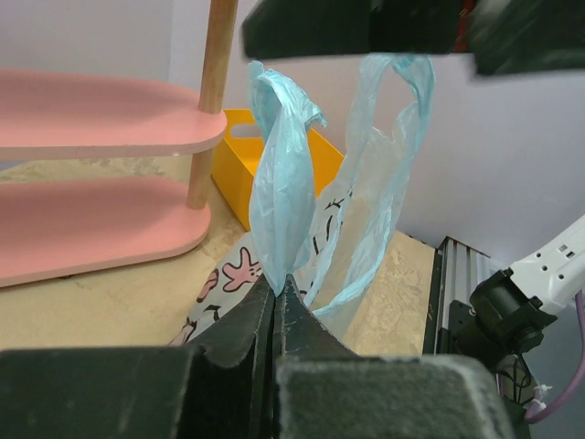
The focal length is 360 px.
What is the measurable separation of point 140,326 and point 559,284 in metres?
0.49

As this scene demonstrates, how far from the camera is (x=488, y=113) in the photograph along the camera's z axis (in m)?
0.62

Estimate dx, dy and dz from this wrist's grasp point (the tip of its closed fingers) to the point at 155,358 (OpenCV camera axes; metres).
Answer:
(-0.005, -0.011, -0.115)

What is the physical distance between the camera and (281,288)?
122mm

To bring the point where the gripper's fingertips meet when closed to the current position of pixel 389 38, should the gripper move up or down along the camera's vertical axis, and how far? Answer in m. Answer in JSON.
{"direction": "up", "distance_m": 0.107}

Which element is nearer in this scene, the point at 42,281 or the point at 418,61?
the point at 418,61

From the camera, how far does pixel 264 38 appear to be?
141 mm

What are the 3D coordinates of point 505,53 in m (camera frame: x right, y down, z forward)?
(0.046, -0.038, 0.079)

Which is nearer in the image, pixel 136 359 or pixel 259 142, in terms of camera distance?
pixel 136 359

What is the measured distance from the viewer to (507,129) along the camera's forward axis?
0.62 meters

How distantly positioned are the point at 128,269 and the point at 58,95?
8.90 inches

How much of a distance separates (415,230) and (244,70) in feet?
1.67

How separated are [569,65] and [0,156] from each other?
0.40m

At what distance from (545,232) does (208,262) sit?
63.1 centimetres

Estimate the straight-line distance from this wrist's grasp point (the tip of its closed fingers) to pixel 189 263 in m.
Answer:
0.40

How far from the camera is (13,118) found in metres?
0.34

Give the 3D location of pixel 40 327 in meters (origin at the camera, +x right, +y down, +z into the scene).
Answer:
(-0.284, 0.116, 0.387)

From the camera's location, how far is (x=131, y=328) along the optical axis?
1.367ft

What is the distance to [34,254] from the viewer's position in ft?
1.39

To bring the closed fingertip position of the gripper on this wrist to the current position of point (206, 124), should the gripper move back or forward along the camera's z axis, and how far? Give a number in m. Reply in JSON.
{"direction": "forward", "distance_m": 0.296}

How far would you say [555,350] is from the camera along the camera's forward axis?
1.939ft

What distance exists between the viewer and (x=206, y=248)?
550mm

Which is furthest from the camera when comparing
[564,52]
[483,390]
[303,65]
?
[303,65]

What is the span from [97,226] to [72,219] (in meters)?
0.03

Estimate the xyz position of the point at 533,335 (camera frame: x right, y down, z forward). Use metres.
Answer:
(0.284, 0.136, 0.426)

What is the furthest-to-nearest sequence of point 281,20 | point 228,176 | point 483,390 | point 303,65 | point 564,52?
point 303,65
point 228,176
point 281,20
point 564,52
point 483,390
